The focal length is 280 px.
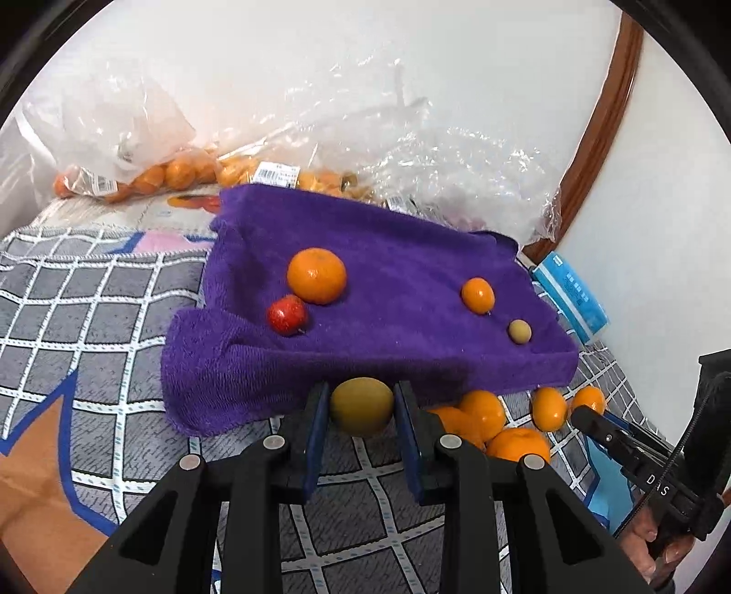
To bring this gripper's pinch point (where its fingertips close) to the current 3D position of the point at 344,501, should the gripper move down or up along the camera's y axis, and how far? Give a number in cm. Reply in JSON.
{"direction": "down", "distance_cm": 5.0}

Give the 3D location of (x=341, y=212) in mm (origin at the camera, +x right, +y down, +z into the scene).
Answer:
(-20, -108, 274)

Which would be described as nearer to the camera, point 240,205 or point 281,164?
point 240,205

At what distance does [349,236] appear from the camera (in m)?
0.279

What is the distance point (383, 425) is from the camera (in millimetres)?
110

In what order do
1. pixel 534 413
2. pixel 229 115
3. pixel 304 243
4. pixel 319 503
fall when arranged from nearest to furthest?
1. pixel 319 503
2. pixel 534 413
3. pixel 304 243
4. pixel 229 115

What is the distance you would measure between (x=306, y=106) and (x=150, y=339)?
1.003 feet

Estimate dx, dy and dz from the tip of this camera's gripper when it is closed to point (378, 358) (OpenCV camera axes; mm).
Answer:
(9, -15, 4)

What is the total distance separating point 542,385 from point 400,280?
16.9cm

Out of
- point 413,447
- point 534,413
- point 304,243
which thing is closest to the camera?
point 413,447

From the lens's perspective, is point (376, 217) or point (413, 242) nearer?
point (376, 217)

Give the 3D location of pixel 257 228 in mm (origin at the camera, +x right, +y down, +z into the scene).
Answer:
(-83, -72, 208)

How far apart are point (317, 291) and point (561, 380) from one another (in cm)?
24.9

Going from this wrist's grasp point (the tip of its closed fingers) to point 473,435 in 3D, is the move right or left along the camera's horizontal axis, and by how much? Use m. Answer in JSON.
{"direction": "right", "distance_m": 0.060}

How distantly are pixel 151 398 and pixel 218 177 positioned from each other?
0.935 ft

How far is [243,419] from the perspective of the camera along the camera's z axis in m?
0.118

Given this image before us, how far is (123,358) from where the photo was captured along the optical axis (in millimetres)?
111

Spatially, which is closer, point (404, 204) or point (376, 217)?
point (376, 217)

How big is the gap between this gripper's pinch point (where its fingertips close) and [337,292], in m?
0.080

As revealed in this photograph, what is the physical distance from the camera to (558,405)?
176 mm

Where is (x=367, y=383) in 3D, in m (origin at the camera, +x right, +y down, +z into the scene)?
(0.003, 0.027, 0.113)

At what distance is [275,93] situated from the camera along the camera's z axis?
254 millimetres

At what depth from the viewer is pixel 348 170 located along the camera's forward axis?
33.3 centimetres

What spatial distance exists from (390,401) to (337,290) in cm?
9.7

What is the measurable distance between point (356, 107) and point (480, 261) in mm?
256

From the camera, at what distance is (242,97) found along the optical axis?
267 millimetres

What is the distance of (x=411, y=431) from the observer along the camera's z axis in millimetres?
84
